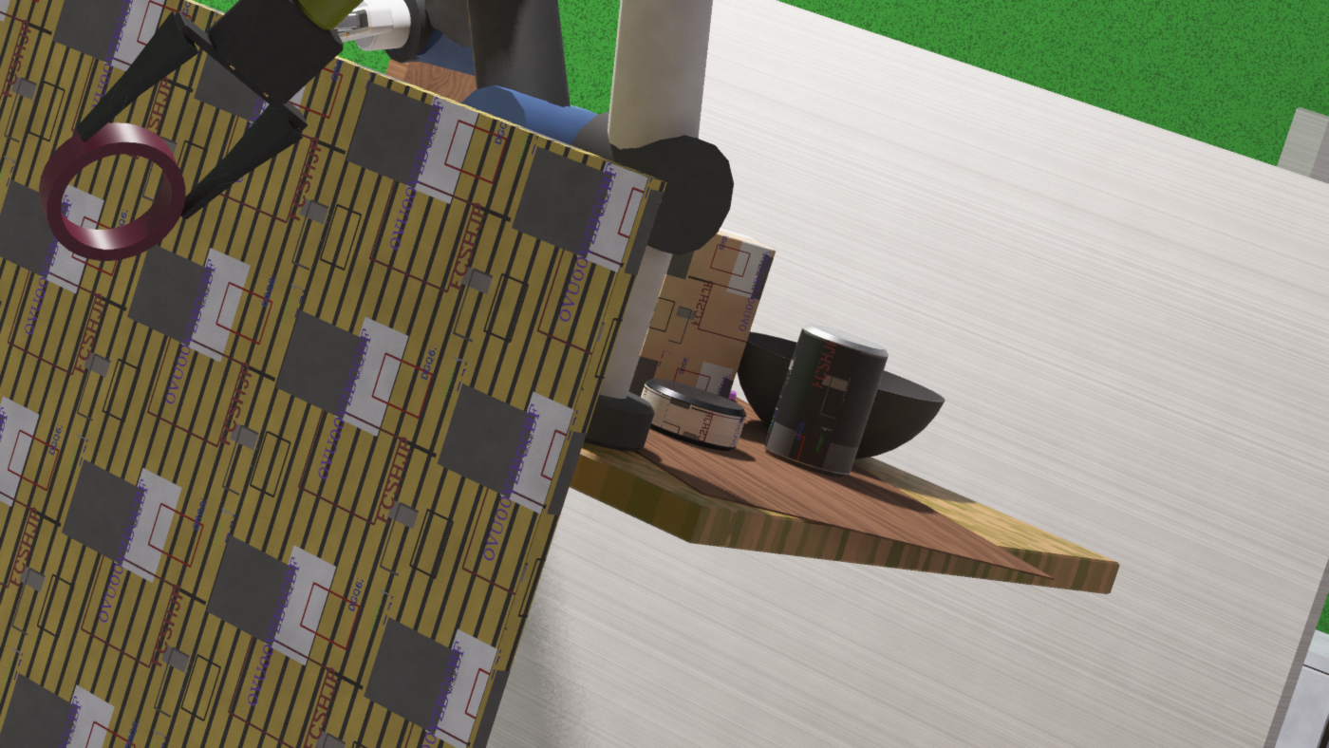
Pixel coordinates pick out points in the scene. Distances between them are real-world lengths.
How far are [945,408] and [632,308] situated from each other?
2.821 feet

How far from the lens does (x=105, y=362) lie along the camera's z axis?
111.93 inches

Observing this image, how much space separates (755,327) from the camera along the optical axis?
3783 mm

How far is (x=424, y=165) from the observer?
2656mm

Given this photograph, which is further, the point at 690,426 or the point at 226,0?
the point at 226,0

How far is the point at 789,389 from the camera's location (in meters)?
3.06

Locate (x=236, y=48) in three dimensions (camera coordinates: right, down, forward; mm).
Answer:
(-283, -215, 2499)

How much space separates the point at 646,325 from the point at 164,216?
0.43 meters

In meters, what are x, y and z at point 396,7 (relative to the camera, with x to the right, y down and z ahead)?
(-0.261, -0.357, 3.676)

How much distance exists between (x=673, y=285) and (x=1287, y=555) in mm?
638

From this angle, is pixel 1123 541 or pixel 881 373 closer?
pixel 881 373

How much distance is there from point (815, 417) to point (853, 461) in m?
0.18

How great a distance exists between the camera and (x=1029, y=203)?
141.32 inches

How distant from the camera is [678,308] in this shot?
3.15 m

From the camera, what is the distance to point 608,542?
3.87 meters

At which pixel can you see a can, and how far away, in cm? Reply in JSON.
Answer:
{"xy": [826, 401], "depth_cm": 304.5}

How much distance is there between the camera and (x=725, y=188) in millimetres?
2824

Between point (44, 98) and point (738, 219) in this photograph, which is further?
point (738, 219)
